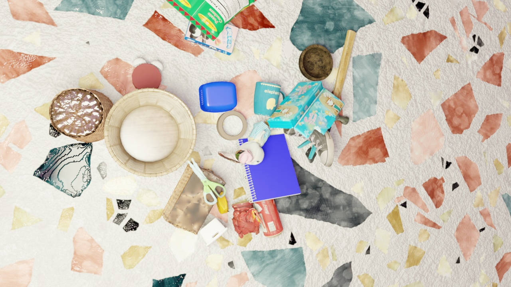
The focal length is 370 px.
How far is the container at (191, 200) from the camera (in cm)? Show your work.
Opposite edges: (210, 169), (179, 228)
True span ≈ 19.9 cm
Apparent span = √((210 - 179)² + (228 - 169)²) = 67 px
Distance from the camera = focal length × true span / apparent span = 370 × 19.9 / 67 = 109.9 cm
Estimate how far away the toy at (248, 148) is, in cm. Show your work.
Opposite edges: (224, 158), (267, 124)
True span ≈ 17.1 cm
Apparent span = √((267 - 224)² + (158 - 124)²) = 55 px
Distance from the camera = focal length × true span / apparent span = 370 × 17.1 / 55 = 115.0 cm
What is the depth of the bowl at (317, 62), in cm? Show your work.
Opposite edges: (315, 44), (315, 80)
True span ≈ 12.4 cm
Apparent span = 80 - 44 = 36 px
Distance from the camera = focal length × true span / apparent span = 370 × 12.4 / 36 = 127.4 cm
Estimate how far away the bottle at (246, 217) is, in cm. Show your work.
Opposite edges: (242, 202), (242, 238)
True span ≈ 11.2 cm
Apparent span = 238 - 202 = 36 px
Distance from the camera = focal length × true span / apparent span = 370 × 11.2 / 36 = 115.1 cm
